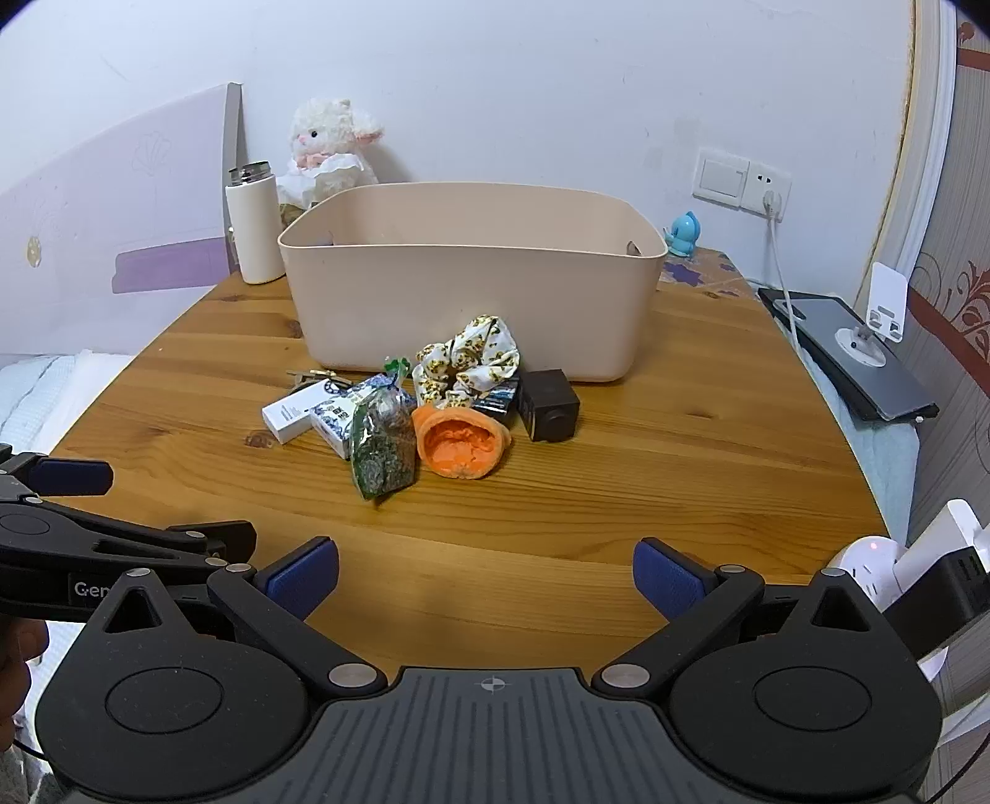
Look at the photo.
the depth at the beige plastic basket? Close to 11.6 inches.
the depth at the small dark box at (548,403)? Close to 12.1 inches.
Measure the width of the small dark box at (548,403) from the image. The small dark box at (548,403): about 1.8 inches.
